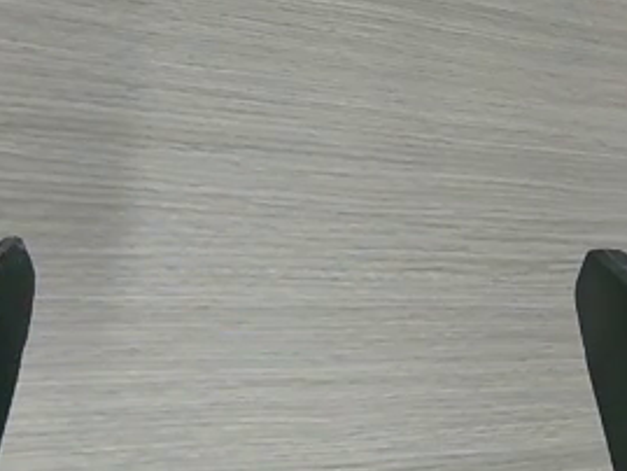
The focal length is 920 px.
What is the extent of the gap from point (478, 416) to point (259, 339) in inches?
4.35

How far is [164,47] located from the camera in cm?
32.9

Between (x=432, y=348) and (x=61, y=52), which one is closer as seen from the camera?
(x=61, y=52)

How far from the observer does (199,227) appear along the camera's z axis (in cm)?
34.0

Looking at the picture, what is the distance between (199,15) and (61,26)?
0.165ft

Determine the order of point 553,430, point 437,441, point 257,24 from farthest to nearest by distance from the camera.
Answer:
point 553,430 > point 437,441 > point 257,24

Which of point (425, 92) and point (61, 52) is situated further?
point (425, 92)

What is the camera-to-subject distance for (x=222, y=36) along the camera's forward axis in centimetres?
33.8

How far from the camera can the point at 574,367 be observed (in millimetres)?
423

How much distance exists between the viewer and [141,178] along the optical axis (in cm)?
32.9

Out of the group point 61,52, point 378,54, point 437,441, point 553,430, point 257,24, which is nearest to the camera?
point 61,52

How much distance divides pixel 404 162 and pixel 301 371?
94 millimetres

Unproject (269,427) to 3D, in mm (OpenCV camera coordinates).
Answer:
(-17, 73, 359)

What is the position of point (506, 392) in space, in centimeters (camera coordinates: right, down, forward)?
(8.5, 6.8, 40.8)

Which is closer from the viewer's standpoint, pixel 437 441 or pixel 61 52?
pixel 61 52

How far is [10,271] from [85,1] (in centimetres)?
19.7

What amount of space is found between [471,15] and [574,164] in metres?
0.086

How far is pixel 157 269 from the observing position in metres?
0.334

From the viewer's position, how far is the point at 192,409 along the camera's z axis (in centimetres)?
34.5

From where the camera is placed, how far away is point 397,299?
0.379 meters

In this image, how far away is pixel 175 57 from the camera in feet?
1.085

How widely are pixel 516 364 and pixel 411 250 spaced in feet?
0.249

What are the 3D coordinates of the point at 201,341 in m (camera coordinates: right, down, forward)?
(-0.041, 0.039, 0.344)
